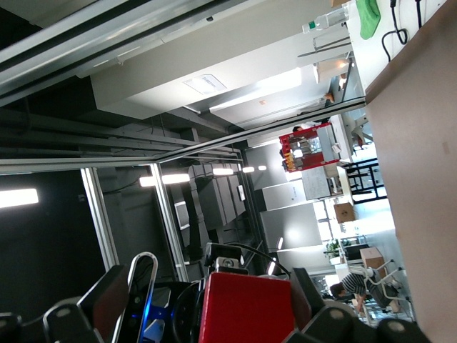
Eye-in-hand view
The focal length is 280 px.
How does the arm need to move the fingertips, in the gripper frame, to reach the red block at (x=245, y=306)? A rough figure will do. Don't use digits.
Right two centimetres / down four centimetres / forward four centimetres
